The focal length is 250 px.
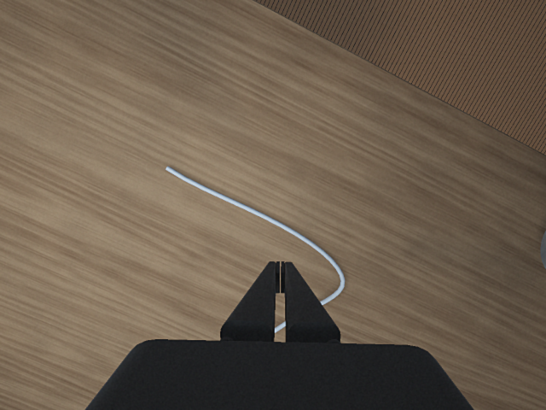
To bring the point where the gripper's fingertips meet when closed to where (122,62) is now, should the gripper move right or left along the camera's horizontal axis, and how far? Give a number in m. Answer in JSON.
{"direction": "left", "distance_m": 0.149}

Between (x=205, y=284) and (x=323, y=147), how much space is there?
19.3 cm

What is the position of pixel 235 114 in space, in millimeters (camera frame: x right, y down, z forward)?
(-37, -90, 251)

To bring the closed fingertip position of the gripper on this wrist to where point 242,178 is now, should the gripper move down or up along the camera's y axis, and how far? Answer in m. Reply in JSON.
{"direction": "up", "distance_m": 0.072}

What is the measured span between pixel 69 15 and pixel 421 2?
51.22 inches

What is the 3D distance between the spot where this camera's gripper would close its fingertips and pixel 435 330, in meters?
0.233

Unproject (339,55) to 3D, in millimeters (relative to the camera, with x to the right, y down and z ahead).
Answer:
(64, -142, 243)

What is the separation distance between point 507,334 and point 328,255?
0.228m

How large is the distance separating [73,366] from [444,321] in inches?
16.79

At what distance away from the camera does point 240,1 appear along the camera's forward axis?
0.772ft

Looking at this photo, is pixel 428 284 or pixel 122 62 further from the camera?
pixel 428 284

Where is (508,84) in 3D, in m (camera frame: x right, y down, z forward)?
(1.008, -0.512, 1.086)

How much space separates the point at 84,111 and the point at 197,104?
111 millimetres

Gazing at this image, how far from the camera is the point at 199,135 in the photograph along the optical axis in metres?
0.254

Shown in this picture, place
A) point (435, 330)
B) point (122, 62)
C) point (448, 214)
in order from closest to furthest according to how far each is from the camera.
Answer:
point (122, 62)
point (448, 214)
point (435, 330)

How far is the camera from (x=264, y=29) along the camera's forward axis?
0.239 m

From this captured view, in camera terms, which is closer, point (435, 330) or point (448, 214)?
point (448, 214)

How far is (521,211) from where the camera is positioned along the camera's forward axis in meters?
0.266

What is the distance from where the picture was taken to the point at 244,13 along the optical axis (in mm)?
237

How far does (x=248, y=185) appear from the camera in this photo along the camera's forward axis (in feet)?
0.859

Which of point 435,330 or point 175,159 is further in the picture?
point 435,330

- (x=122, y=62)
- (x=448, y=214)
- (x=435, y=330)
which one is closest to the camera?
(x=122, y=62)

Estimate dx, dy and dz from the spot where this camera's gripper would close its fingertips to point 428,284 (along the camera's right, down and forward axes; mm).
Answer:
(166, 43, 107)

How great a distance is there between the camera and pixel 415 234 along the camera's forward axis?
10.63 inches

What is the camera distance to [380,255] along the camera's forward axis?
27.4 cm

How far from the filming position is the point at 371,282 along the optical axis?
27.8 centimetres

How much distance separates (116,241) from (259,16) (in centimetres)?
26.6
